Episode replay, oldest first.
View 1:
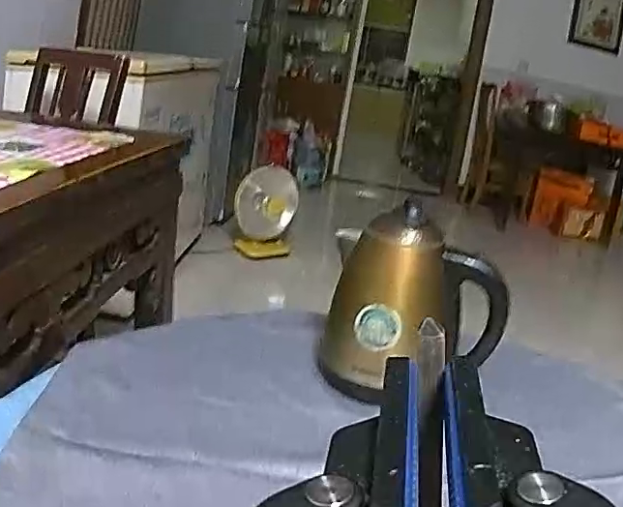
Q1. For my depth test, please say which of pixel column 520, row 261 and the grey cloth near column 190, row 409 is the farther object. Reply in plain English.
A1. The farther one is pixel column 520, row 261.

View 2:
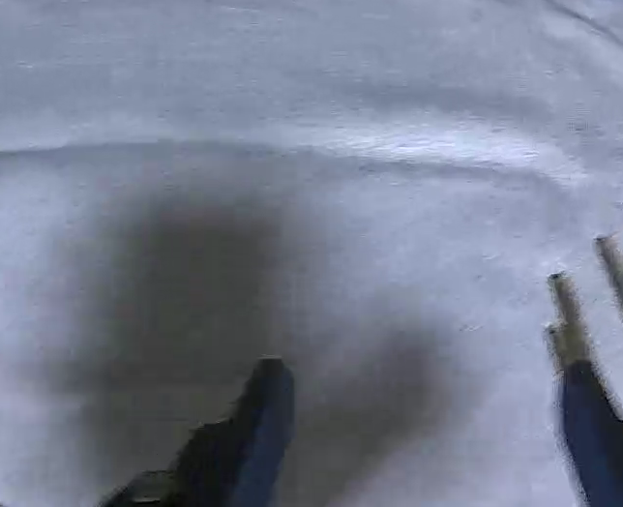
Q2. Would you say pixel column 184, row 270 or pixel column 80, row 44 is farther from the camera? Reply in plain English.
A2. That would be pixel column 80, row 44.

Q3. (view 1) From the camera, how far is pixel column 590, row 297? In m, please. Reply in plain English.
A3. 2.85 m from the camera.

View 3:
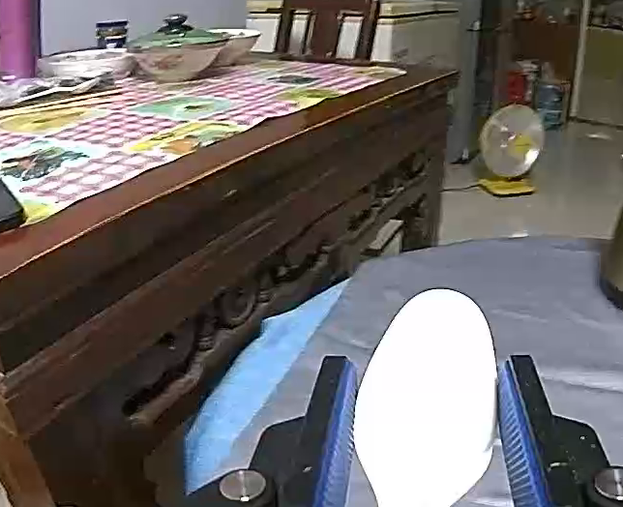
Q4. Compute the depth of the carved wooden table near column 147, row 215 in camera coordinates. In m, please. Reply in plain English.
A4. It's about 0.39 m away.

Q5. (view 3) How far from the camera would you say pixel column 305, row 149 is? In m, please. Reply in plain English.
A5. About 0.58 m from the camera.

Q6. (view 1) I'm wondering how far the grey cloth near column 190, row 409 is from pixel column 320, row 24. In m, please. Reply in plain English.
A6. Somewhere around 4.38 m.

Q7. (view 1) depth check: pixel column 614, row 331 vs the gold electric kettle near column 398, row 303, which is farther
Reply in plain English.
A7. Probably pixel column 614, row 331.

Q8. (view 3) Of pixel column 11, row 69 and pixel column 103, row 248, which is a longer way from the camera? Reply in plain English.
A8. Pixel column 11, row 69.

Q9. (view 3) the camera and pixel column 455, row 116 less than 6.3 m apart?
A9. Yes.

